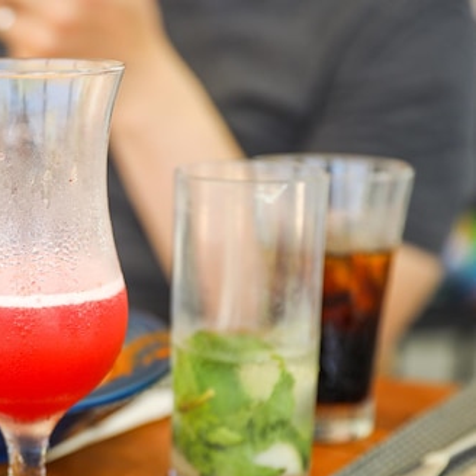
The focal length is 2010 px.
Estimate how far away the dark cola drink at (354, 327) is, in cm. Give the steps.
Opposite edges: (358, 251), (349, 404)
Real span ~ 7.4 cm
Span in pixels = sqrt((358 - 349)**2 + (404 - 251)**2) = 153 px
Distance from the camera = focal length * real span / span in pixels = 2010 * 7.4 / 153 = 97.2 cm
